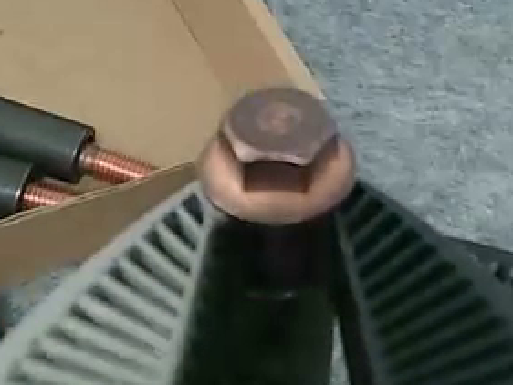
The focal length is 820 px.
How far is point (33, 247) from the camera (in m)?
0.20
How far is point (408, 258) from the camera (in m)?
0.10
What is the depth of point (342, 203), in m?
0.11
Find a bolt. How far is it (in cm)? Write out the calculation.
Location: (280, 154)
Edge pixels: (276, 88), (276, 223)
Size in pixels = 223 − 88 = 135 px
True size ≈ 1.8 cm
Depth = focal length × true size / size in pixels = 820 × 1.8 / 135 = 10.9 cm
